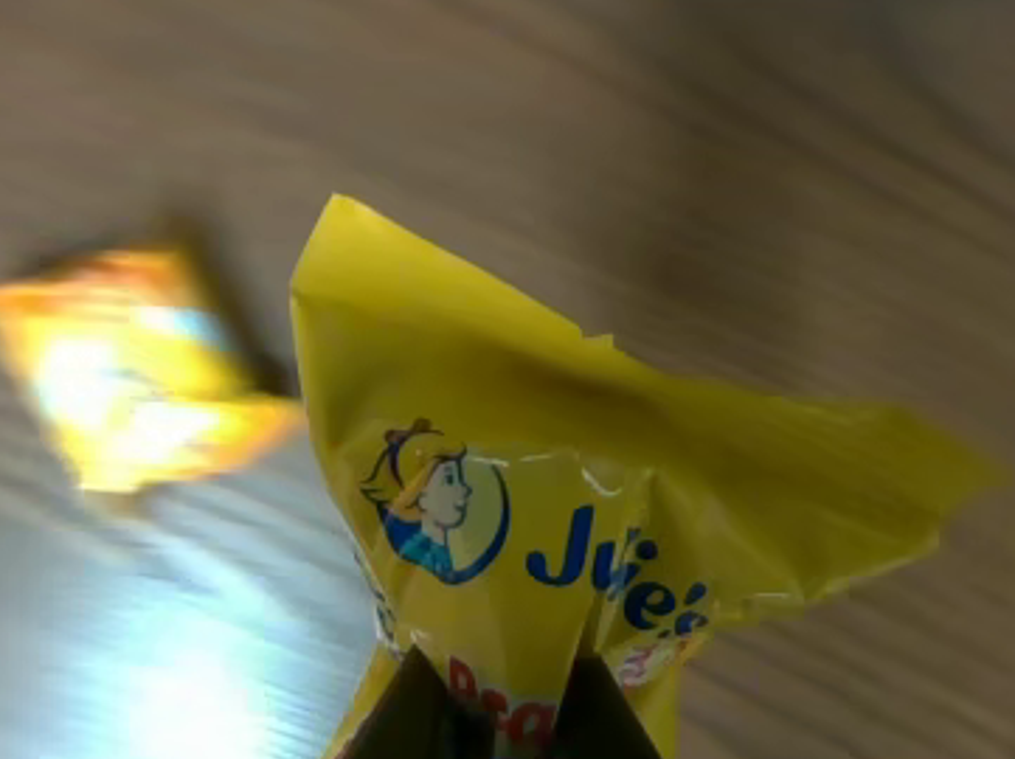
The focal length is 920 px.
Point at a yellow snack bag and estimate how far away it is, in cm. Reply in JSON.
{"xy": [111, 333], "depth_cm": 26.1}
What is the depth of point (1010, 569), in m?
0.298
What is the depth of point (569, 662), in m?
0.082
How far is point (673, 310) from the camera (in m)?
0.289
